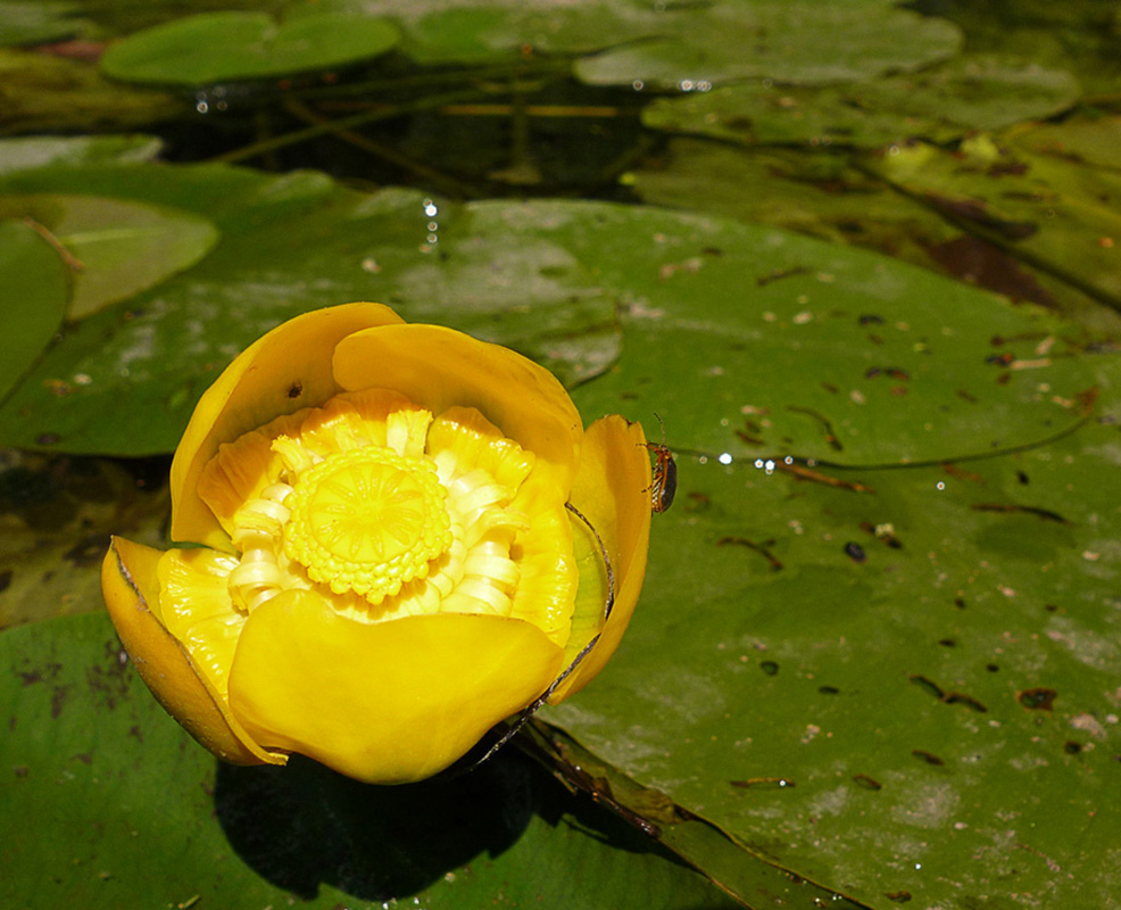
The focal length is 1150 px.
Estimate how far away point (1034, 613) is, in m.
0.131
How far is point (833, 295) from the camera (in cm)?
17.7
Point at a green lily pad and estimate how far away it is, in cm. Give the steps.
Pixel: (874, 105)
Edge pixels: (646, 122), (1079, 91)
Span in pixels = sqrt((1079 - 646)^2 + (122 - 91)^2) = 434 px
True span: about 10.0 cm
Distance = focal length * true span / span in pixels = 1150 * 10.0 / 434 = 26.5 cm
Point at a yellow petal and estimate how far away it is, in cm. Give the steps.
Pixel: (382, 684)
Edge pixels: (230, 686), (548, 684)
Span in pixels = sqrt((548 - 230)^2 + (686 - 684)^2) = 318 px
True span: about 2.6 cm
Distance = focal length * true span / span in pixels = 1150 * 2.6 / 318 = 9.4 cm
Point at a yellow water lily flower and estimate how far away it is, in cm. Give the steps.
Pixel: (380, 549)
Edge pixels: (125, 645), (644, 449)
Span in pixels = sqrt((644 - 125)^2 + (645 - 449)^2) = 555 px
True span: about 5.3 cm
Distance = focal length * true span / span in pixels = 1150 * 5.3 / 555 = 11.0 cm
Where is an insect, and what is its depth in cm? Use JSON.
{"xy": [663, 473], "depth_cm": 11.8}
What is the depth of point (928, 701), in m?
0.122
